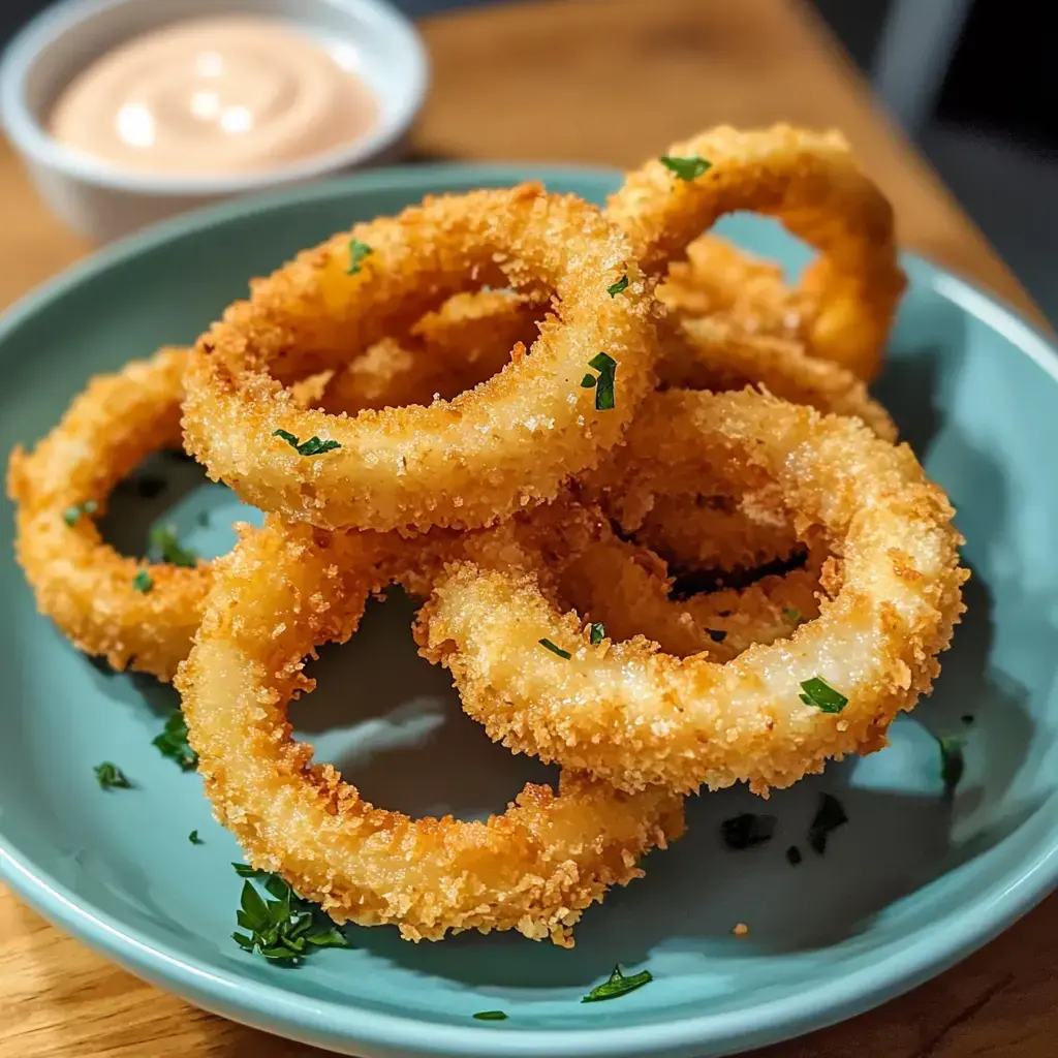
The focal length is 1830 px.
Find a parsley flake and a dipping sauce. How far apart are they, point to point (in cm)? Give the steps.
Parsley flake: at (281, 921), depth ≈ 27.7 cm
Dipping sauce: at (214, 100), depth ≈ 43.0 cm
Offset in the image plane ≈ 16.4 cm
Depth offset = 43.0 - 27.7 = 15.3 cm
Total distance = √(offset in the image plane² + depth offset²) = √(16.4² + 15.3²) = 22.4 cm
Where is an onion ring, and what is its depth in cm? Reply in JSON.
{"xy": [757, 687], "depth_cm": 26.7}
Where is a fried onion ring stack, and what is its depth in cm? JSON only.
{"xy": [533, 519], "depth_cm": 29.4}
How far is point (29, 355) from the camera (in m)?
0.352
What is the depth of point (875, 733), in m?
0.269
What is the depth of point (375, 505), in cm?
27.3
